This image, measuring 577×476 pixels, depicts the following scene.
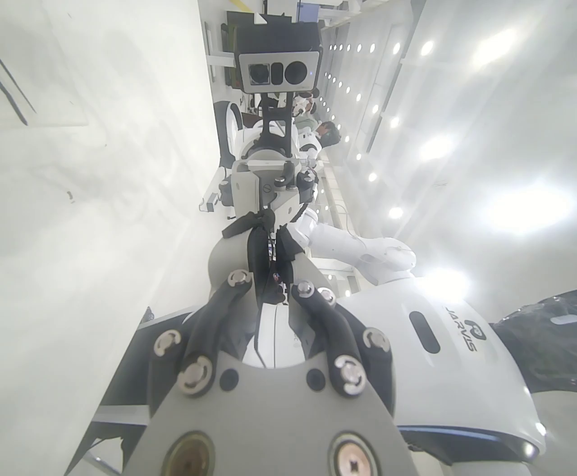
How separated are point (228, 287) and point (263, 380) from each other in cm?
4.1

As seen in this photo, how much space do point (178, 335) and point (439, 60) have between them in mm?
5678

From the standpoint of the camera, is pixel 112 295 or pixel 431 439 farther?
pixel 431 439

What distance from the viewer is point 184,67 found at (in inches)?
16.20

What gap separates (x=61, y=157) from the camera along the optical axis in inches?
7.55

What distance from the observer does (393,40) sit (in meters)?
4.519

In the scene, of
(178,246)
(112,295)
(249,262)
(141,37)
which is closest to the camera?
(249,262)

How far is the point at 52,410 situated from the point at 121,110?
33.9 cm

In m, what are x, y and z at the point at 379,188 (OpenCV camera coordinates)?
(2.559, -1.194, 5.028)

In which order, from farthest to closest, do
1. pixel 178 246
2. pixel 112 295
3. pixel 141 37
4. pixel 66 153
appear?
pixel 178 246 > pixel 141 37 > pixel 112 295 > pixel 66 153

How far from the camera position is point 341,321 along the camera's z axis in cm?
7.7

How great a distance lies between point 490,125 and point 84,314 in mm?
4811

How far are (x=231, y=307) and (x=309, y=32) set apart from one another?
200mm

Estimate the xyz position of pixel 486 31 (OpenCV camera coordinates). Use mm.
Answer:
(3147, -3092, 3030)

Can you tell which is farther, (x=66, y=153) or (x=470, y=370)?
(x=470, y=370)

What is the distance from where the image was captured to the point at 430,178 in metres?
3.932

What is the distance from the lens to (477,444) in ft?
0.945

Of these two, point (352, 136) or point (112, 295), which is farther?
point (352, 136)

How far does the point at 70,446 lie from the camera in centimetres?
21.4

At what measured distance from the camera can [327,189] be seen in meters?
5.951

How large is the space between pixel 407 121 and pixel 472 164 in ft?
5.545

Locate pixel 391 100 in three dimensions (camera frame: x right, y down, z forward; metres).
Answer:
(2.655, -3.168, 4.684)

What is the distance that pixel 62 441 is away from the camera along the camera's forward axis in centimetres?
20.6
